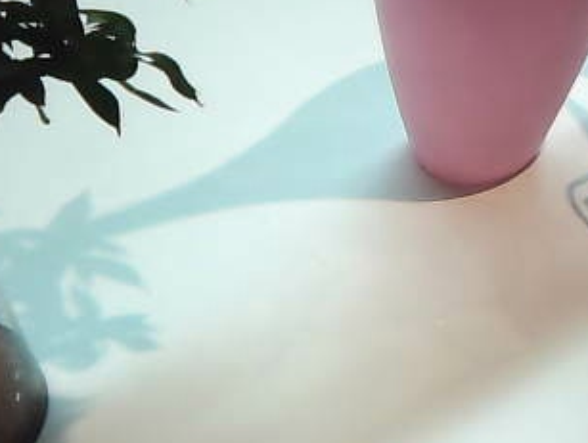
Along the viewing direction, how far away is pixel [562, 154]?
roughly 0.545 m
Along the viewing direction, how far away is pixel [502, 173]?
roughly 0.519 m
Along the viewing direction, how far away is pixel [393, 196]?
roughly 0.528 m
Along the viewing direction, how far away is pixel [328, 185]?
roughly 0.537 m
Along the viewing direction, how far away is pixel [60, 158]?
roughly 0.565 m
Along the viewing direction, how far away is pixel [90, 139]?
roughly 0.577 m
